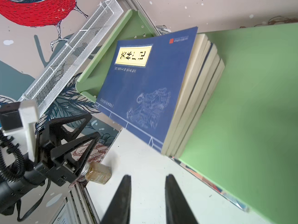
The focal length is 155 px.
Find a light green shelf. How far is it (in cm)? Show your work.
Position in the image: (285, 100)
Endpoints: (265, 26), (265, 217)
Apparent size = 217 - 26 = 191 px
Actual size ~ 20.0 cm
Distance from the camera = focal length * actual size / apparent size = 155 * 20.0 / 191 = 16.2 cm
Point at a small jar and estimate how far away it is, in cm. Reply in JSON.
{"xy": [98, 173], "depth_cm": 56.4}
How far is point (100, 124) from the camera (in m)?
0.714
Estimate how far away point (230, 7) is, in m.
0.455
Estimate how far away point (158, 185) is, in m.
0.470
